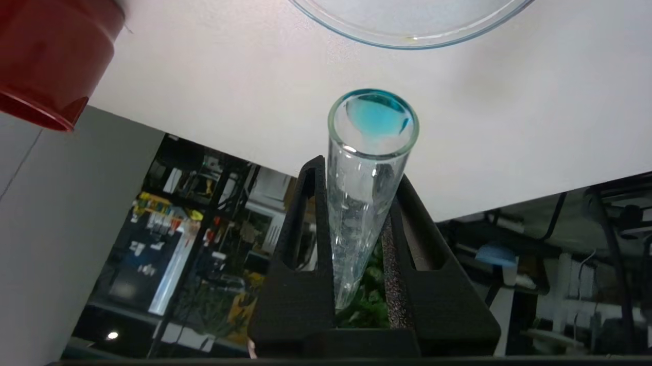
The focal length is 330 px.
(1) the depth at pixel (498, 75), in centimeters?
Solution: 17.8 cm.
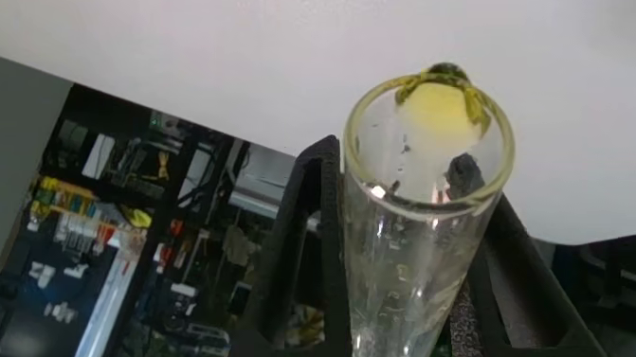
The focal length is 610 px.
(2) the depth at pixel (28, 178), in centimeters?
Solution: 89.1 cm.
